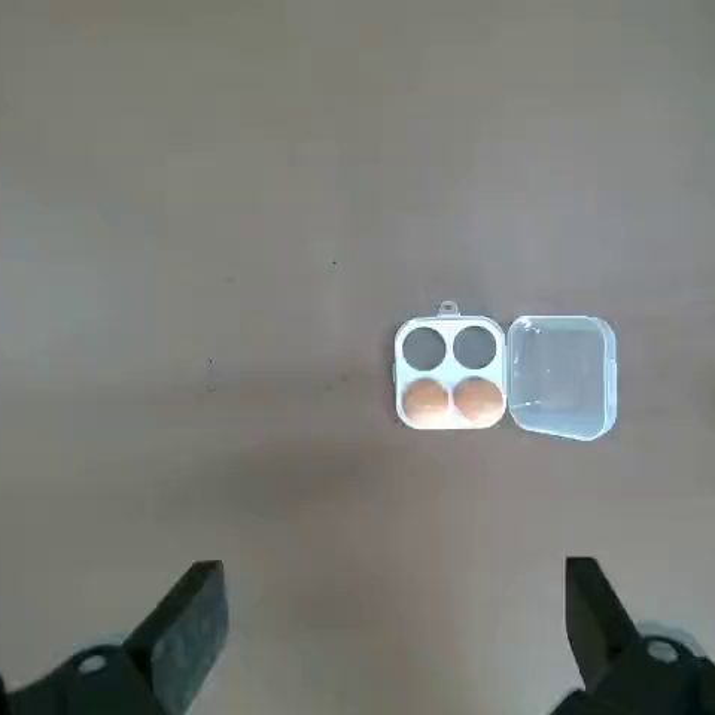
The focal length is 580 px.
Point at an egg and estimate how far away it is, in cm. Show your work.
Position in the image: (478, 398)
Edges: (461, 382), (498, 419)
Size in pixels = √((498 − 461)² + (419 − 382)²) = 52 px
True size ≈ 4.9 cm
Depth = focal length × true size ÷ size in pixels = 580 × 4.9 ÷ 52 = 54.7 cm
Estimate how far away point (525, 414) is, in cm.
53.7
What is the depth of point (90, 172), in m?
0.549
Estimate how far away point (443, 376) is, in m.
0.535
